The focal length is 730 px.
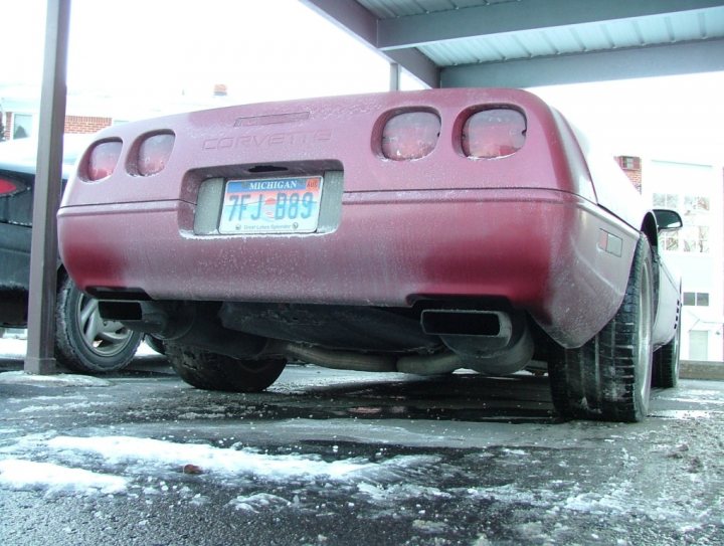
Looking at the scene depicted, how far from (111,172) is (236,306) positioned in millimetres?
686

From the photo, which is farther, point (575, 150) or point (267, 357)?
point (267, 357)

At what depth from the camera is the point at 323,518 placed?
144 centimetres

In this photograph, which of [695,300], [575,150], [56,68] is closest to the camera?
[575,150]

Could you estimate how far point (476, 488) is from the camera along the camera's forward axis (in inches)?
66.9

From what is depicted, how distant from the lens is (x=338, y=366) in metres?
3.25

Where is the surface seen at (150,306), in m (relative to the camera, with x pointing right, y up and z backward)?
(-0.81, -0.13, -2.79)

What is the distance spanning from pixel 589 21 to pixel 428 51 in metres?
1.81

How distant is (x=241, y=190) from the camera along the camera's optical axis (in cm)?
248

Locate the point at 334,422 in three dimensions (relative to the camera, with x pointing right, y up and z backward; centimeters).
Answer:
(-10, -55, -267)

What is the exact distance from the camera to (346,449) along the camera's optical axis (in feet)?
6.93

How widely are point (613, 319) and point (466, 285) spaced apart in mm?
806

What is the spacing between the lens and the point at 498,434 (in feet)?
8.19

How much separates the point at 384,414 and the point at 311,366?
4.00 meters

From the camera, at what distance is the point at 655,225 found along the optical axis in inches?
133

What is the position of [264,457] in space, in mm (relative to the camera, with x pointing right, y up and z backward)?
(-262, -497, -1962)

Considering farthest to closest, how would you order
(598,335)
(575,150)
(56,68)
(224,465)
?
(56,68) > (598,335) > (575,150) > (224,465)

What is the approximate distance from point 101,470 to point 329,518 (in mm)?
661

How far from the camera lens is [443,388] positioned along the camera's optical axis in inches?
178

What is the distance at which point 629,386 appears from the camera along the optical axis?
2635mm

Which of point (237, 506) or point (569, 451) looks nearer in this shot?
point (237, 506)

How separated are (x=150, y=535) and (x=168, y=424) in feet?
4.02

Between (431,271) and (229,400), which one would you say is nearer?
(431,271)
